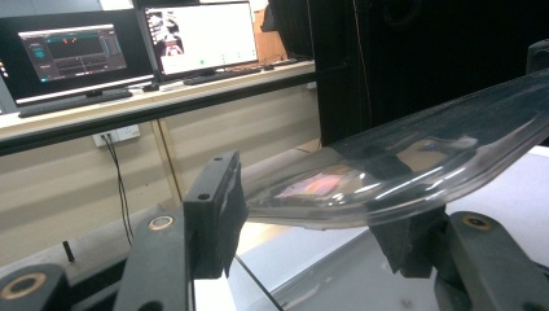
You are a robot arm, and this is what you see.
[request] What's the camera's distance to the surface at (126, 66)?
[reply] 56.2 inches
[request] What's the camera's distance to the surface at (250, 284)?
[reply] 10.2 inches
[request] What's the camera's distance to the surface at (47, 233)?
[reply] 43.5 inches
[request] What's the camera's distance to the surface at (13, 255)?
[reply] 41.8 inches
